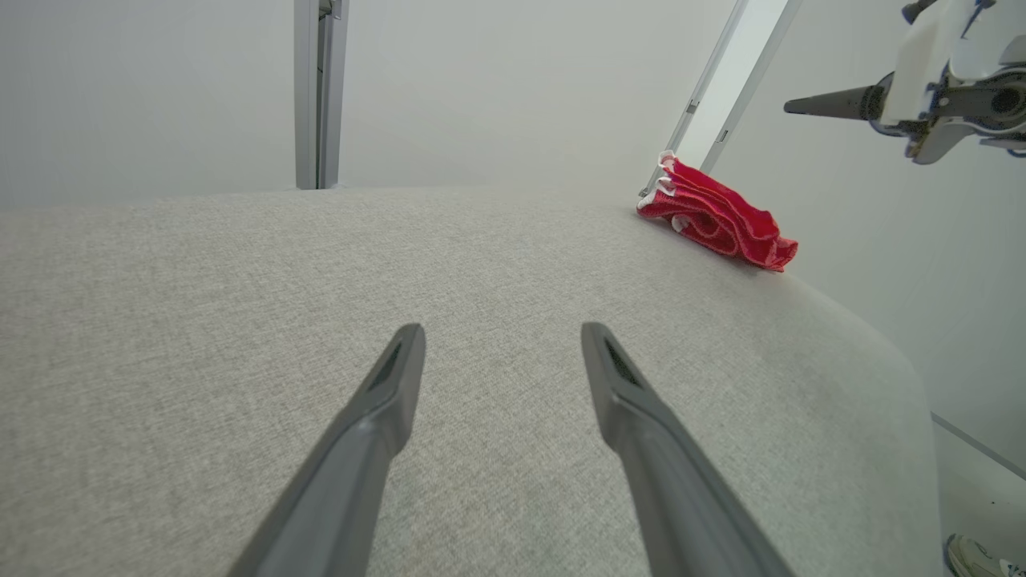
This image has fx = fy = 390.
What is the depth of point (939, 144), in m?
0.261
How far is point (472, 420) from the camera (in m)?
0.164
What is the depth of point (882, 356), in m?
0.376
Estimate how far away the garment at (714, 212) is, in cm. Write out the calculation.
Physical size ≈ 18.0 cm
Edge pixels: (656, 184), (796, 252)
Apparent size = sqrt((796 - 656)^2 + (252 - 184)^2) = 156 px
Distance from the camera = focal length * physical size / apparent size = 390 * 18.0 / 156 = 45.0 cm
